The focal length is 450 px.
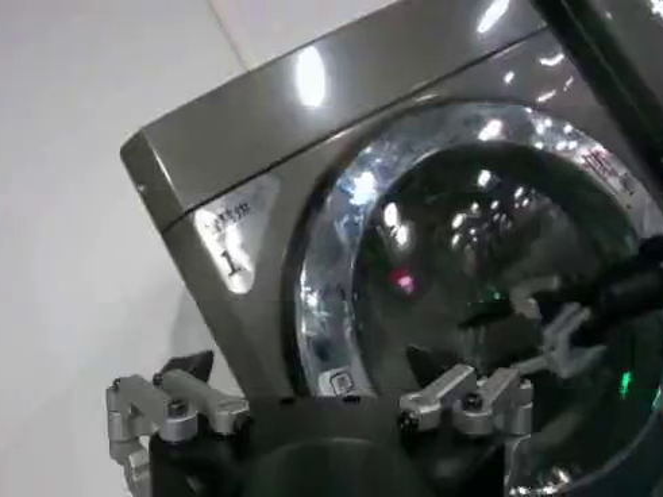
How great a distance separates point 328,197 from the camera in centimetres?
57.4

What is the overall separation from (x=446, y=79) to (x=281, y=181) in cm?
29.4

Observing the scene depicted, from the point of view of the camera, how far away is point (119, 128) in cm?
139.2

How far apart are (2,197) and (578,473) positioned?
1534mm

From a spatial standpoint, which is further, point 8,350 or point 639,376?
point 8,350

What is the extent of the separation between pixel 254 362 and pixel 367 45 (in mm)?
471

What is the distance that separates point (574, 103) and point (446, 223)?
0.28 meters

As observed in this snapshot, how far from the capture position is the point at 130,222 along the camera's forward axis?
1.32 m

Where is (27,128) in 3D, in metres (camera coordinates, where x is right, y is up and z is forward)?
(-0.957, 0.378, 1.325)

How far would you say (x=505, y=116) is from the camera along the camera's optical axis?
642mm

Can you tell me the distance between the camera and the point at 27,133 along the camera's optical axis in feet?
4.34

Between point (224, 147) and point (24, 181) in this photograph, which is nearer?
point (224, 147)

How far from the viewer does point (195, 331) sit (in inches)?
50.74

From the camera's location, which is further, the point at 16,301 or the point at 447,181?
the point at 16,301

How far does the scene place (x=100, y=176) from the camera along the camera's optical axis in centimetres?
133.9

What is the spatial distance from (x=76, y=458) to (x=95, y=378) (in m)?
0.21

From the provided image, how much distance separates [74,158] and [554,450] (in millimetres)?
1428

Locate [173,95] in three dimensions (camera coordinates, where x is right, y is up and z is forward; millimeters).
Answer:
(-531, 514, 1459)

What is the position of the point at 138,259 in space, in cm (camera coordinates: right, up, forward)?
(-58.4, -3.5, 130.2)

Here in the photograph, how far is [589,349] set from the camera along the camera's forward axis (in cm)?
43.3

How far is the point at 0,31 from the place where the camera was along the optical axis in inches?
54.35
